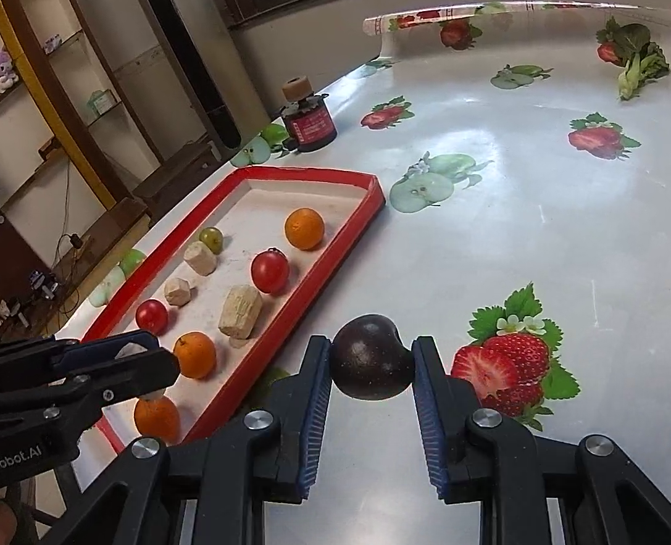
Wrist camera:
I'd like to know the distance between the surface at x=591, y=300 and the surface at x=593, y=133. Don't use digits. -> twenty-one centimetres
Estimate how far from the lens the surface at x=500, y=50 is. Don't use digits. -> forty-eight centimetres
Estimate depth: the surface at x=591, y=300. Don't use digits. -> twenty centimetres
What depth would a depth sensor at the camera report for the surface at x=585, y=405? Don't use digits. -> sixteen centimetres
How much distance separates the camera from the surface at x=602, y=507? Don't use digits. -> five centimetres
How far apart, point to point, are the surface at x=585, y=405 and the surface at x=470, y=511? Don't use digits. -> eight centimetres
Compute the norm of the vector from the surface at x=323, y=45 to the surface at x=602, y=507. Don't use digits. -> one hundred ninety-four centimetres
